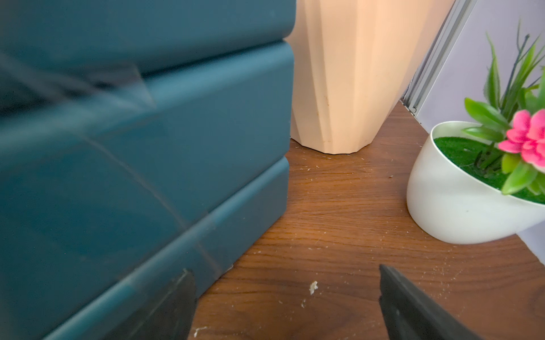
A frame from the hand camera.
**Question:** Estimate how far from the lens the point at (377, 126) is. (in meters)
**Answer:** 0.265 metres

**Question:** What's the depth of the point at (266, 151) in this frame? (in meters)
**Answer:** 0.130 metres

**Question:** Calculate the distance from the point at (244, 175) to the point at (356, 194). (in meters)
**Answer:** 0.168 metres

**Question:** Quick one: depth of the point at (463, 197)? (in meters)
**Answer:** 0.157 metres

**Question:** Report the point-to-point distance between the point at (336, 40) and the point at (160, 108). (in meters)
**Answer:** 0.156 metres

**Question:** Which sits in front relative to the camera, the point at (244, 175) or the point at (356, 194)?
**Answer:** The point at (244, 175)

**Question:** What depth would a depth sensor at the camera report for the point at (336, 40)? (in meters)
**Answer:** 0.164 metres

